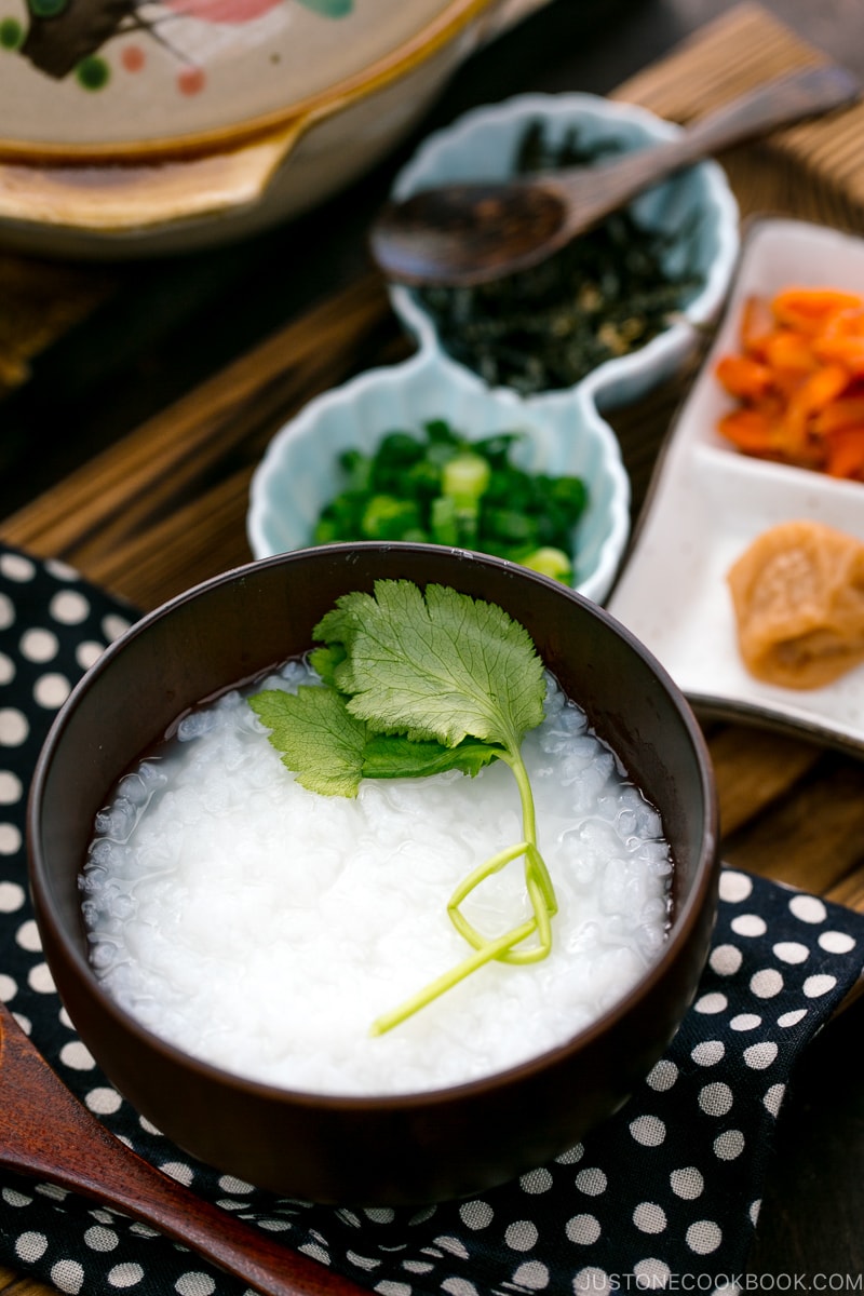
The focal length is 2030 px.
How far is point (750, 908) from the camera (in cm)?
41.2
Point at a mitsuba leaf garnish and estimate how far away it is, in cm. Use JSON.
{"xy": [420, 728], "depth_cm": 36.9}
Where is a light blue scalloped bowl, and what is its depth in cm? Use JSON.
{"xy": [504, 409], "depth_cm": 51.3}
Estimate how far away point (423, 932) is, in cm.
35.0
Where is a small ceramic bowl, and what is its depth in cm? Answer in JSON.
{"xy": [413, 1120], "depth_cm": 31.7}
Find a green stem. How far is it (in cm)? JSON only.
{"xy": [469, 931], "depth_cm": 34.3}
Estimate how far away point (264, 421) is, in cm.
52.6
